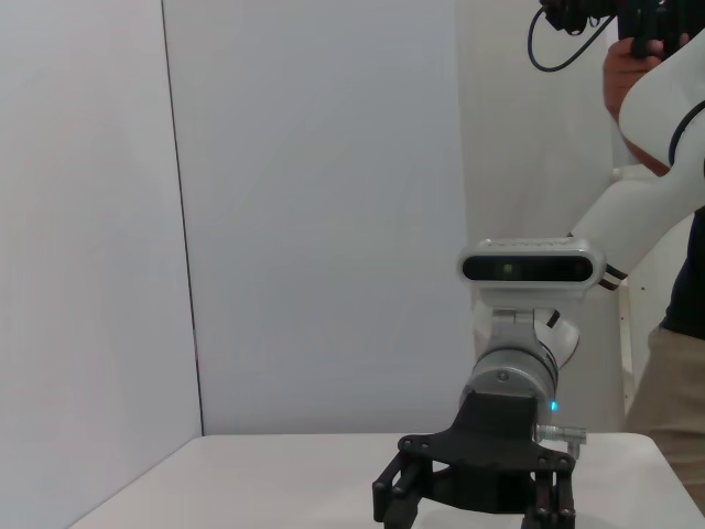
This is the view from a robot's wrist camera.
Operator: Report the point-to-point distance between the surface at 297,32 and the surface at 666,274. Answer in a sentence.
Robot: Between the surface at 297,32 and the surface at 666,274, the distance is 91.5 cm.
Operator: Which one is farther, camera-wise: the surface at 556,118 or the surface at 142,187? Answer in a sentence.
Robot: Comparing how far the surface at 556,118 and the surface at 142,187 are from the camera, the farther is the surface at 556,118.
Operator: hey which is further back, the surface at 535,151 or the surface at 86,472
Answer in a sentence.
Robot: Comparing how far the surface at 535,151 and the surface at 86,472 are from the camera, the farther is the surface at 535,151.
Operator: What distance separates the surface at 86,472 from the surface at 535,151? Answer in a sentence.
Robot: Going straight from the surface at 86,472 to the surface at 535,151 covers 104.7 cm.
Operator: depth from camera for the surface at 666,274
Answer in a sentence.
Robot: The surface at 666,274 sits 135.3 cm from the camera.
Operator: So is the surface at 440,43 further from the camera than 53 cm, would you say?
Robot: yes
